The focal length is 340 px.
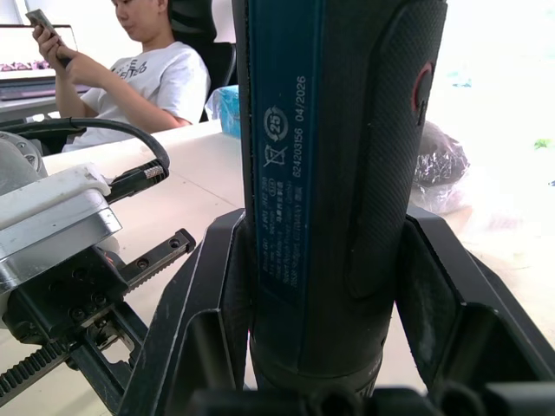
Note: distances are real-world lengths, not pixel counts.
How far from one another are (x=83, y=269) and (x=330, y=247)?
12.4 centimetres

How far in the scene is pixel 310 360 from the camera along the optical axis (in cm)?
7.7

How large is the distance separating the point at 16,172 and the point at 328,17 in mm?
153

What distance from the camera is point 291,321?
7.4 cm

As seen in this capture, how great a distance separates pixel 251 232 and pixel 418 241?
0.034 meters

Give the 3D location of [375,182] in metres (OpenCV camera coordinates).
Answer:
(0.018, -0.004, 0.061)

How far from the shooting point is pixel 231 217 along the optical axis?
3.22 inches

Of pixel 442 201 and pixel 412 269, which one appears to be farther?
pixel 442 201

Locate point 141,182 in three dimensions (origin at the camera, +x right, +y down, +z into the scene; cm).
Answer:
(-6.0, -1.0, 14.9)

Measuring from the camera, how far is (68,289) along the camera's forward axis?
0.455 ft

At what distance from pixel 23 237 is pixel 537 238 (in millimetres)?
432

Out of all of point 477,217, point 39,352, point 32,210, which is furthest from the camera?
point 477,217

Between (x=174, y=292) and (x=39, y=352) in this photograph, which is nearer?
(x=174, y=292)

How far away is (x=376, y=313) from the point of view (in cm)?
7.6

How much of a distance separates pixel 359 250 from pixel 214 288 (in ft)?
0.092

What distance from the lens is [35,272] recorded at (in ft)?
0.330

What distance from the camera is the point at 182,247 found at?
0.170 m

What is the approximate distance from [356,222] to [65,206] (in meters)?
0.091

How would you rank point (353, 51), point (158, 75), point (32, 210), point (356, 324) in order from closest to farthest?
point (353, 51) → point (356, 324) → point (32, 210) → point (158, 75)

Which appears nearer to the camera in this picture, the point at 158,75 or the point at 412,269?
the point at 412,269

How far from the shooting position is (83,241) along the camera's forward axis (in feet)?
0.353

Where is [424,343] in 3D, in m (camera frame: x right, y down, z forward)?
(0.029, 0.027, 0.067)

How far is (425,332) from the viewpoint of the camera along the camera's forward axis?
6.6 cm
